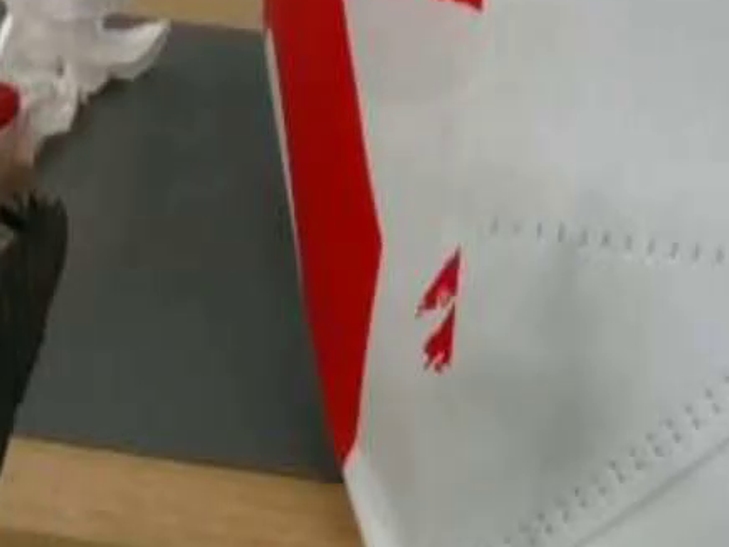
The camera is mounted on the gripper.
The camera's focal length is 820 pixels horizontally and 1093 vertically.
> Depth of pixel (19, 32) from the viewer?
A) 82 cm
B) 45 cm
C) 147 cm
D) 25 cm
B
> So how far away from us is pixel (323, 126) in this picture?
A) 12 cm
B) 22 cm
B
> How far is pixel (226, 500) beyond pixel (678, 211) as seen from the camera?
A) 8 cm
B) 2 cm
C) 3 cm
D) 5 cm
A
